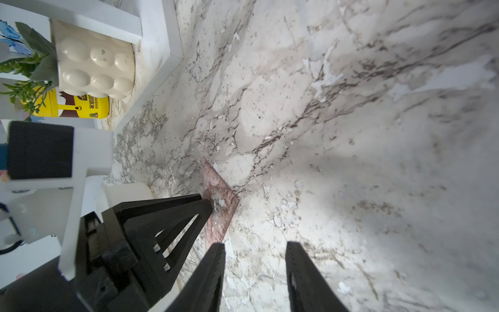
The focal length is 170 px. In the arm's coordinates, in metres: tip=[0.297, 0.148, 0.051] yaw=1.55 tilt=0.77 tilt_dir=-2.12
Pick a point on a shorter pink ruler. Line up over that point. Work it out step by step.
Shorter pink ruler: pixel (214, 184)
Going straight down, the gripper lands at: (293, 222)
Error right in the picture ≈ -0.095 m
Error up in the picture ≈ 0.010 m
Picture right, in the arm's axes = (cos(yaw), sin(yaw)) = (cos(1.55), sin(1.55)) = (0.021, 1.000)
Picture up, in the arm's axes = (-sin(yaw), cos(yaw)) = (-1.000, 0.021)
Move = error right × picture right + error up × picture up = -0.095 × (0.021, 1.000) + 0.010 × (-1.000, 0.021) = (-0.012, -0.095) m
Goal = tip + move = (0.297, 0.148) + (-0.012, -0.095) = (0.285, 0.053) m
Distance to move = √((-0.012)² + (-0.095)²) = 0.096 m
Already lined up (within 0.02 m)? 0.096 ≥ 0.02, so no
